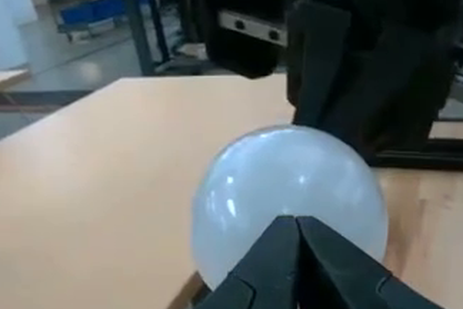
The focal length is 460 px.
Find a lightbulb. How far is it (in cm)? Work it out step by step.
Pixel: (286, 172)
Opposite edges: (193, 216), (378, 185)
Apparent size = sqrt((378 - 193)^2 + (216 - 185)^2) = 188 px
Real size: about 5.6 cm
Depth = focal length * real size / apparent size = 460 * 5.6 / 188 = 13.7 cm
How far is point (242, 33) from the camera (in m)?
0.249
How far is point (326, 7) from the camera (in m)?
0.198
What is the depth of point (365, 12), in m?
0.201
